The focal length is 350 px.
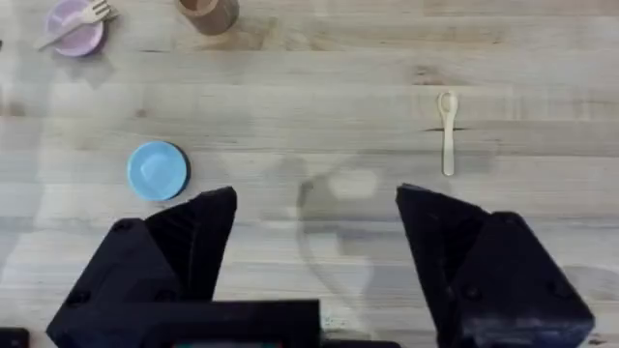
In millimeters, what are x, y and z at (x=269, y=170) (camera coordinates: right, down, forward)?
(-59, 2, 469)

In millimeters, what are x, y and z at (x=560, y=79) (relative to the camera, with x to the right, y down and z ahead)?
(320, -116, 458)

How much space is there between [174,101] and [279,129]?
146mm

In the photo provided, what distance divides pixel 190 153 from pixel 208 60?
0.418ft

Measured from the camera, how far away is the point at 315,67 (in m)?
0.470

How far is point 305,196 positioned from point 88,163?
0.975 ft

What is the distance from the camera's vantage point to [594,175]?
45.4cm

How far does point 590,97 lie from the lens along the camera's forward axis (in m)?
0.456

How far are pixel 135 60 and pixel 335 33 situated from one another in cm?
27.1

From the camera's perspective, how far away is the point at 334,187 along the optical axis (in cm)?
46.6

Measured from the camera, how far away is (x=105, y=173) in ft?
1.567

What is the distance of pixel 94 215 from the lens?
0.477 metres

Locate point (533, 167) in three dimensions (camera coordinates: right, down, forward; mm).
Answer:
(284, -2, 457)

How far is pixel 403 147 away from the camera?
1.520 feet

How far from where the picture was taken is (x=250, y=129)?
47.1 centimetres

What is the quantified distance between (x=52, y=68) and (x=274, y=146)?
32.4cm

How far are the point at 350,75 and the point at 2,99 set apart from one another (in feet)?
1.565

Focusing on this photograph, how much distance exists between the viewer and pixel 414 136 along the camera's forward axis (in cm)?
46.3
